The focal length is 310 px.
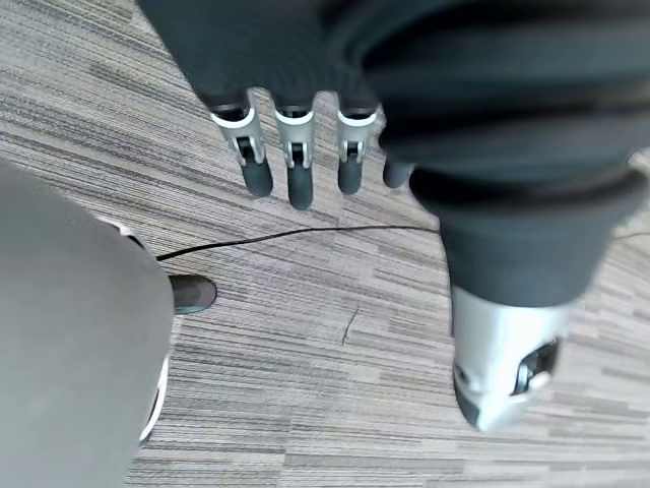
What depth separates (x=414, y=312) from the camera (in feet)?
2.437

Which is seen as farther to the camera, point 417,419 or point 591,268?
point 417,419

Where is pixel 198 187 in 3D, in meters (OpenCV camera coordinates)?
(-0.258, -0.122, 0.580)

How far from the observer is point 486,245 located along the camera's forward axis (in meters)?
0.084

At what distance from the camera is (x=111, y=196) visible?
52.7cm

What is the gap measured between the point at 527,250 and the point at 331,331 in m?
0.614

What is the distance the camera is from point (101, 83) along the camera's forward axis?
533 millimetres

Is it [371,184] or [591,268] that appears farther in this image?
[371,184]

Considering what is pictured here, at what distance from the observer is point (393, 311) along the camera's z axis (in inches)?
28.48

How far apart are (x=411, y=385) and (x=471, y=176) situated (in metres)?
0.752

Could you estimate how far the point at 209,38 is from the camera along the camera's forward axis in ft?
0.213

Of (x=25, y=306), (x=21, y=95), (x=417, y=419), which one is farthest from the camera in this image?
(x=417, y=419)

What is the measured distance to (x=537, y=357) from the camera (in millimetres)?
106

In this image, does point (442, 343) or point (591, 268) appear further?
point (442, 343)

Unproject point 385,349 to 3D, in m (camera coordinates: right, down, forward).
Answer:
(0.118, 0.225, 0.709)

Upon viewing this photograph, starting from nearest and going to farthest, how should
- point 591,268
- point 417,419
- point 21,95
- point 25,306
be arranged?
point 591,268 < point 25,306 < point 21,95 < point 417,419

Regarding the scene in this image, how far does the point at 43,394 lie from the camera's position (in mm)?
124

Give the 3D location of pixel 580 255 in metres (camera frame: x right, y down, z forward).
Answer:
(0.065, 0.001, 0.081)

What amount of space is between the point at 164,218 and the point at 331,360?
436mm

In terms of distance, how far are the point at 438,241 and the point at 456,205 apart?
0.743 m

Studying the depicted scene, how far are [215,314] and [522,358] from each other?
567mm

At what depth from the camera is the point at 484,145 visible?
0.198 ft

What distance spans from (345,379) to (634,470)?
3.712 ft
